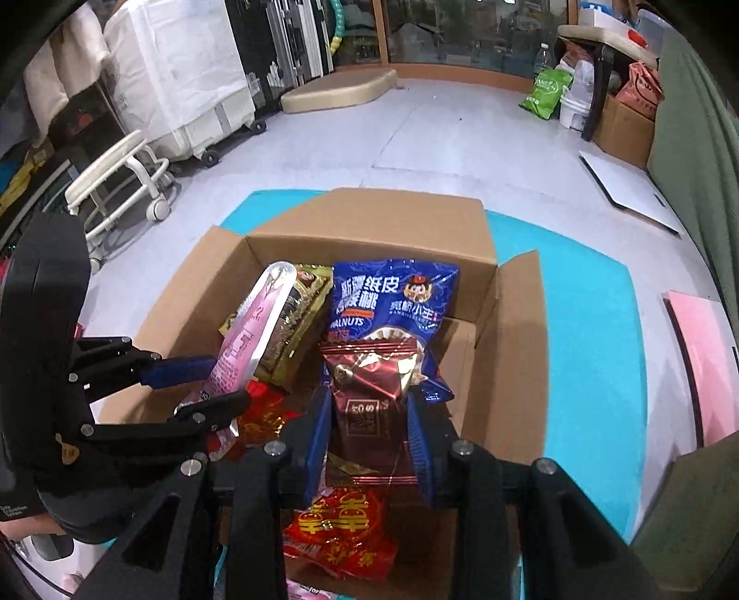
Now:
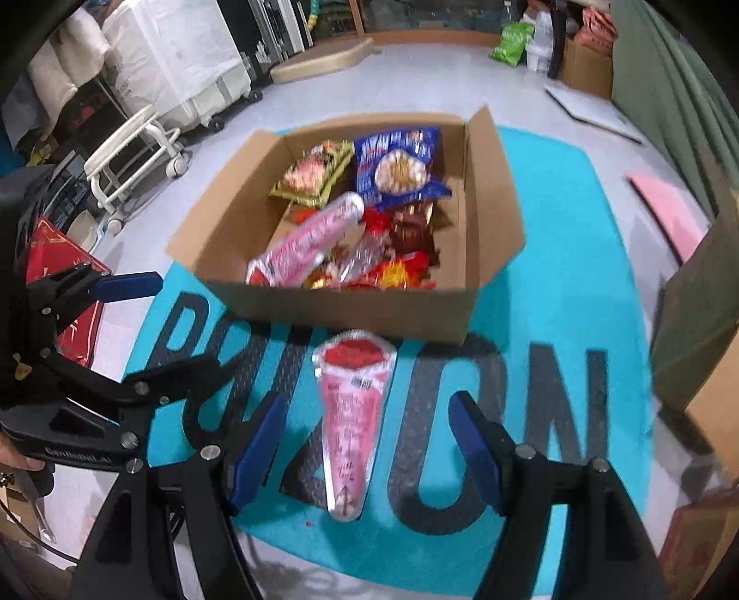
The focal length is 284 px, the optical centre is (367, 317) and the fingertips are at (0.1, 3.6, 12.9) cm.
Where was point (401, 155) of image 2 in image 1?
[394, 328]
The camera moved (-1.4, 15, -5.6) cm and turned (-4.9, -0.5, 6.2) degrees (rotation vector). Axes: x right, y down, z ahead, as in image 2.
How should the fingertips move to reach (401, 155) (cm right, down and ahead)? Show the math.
In image 1: (394, 328)
Lens distortion: too large to triangulate
Estimated depth ≈ 24.7 cm
Right of the camera ≈ 3.3 cm
Down from the camera ≈ -16.1 cm
Offset = (right, down, depth) - fingertips = (3.3, -16.1, 24.7) - (0.1, 3.6, 12.9) = (3.2, -19.7, 11.8) cm
Between the fingers? no
